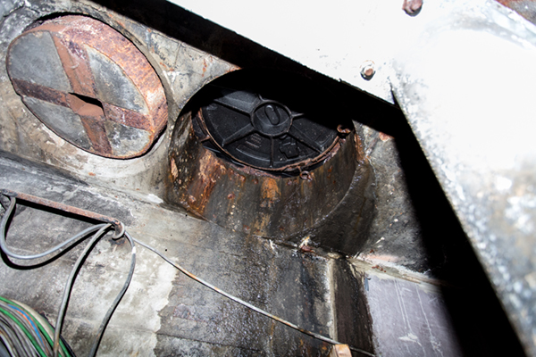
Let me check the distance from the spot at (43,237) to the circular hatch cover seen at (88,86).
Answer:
Approximately 564 mm.
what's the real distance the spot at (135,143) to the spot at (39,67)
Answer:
Approximately 393 mm.
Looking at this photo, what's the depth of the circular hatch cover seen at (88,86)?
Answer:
Approximately 1117 mm.
